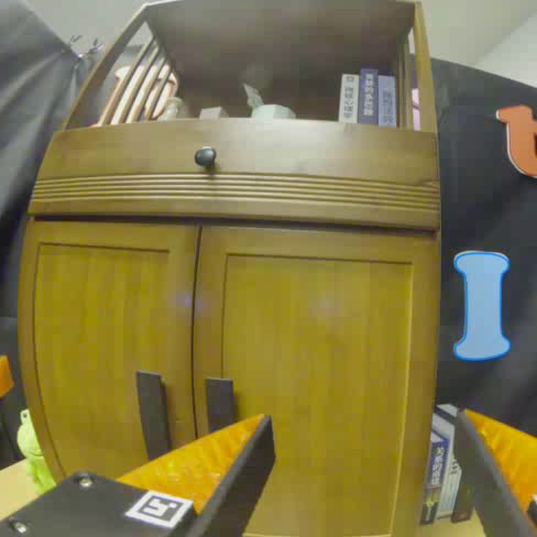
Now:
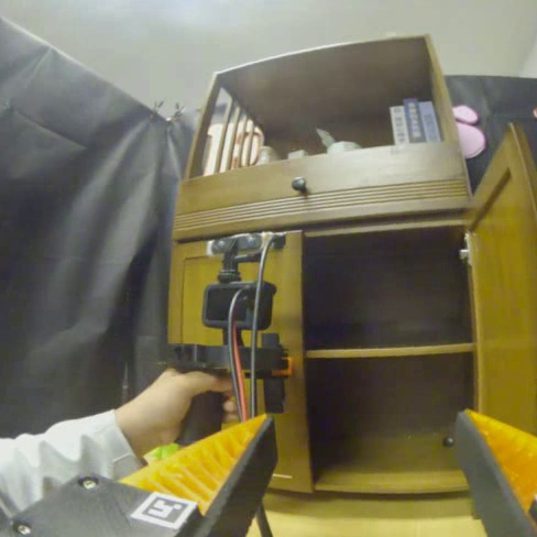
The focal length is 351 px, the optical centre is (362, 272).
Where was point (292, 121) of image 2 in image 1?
[217, 72]
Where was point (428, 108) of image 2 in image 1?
[389, 84]
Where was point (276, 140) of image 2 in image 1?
[192, 91]
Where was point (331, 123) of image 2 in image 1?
[264, 81]
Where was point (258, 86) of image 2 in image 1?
[190, 25]
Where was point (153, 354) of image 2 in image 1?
[15, 341]
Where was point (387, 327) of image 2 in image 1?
hidden
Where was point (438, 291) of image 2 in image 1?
hidden
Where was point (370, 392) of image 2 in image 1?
hidden
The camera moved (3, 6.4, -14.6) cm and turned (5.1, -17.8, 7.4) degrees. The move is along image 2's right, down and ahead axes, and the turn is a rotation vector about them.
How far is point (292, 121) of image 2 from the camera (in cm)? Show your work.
Match in image 1: (217, 72)
Lens distortion: too large to triangulate
Depth by eye: about 100.7 cm
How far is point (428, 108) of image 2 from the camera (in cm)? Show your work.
Match in image 1: (389, 84)
Lens distortion: too large to triangulate
Depth by eye: about 79.6 cm
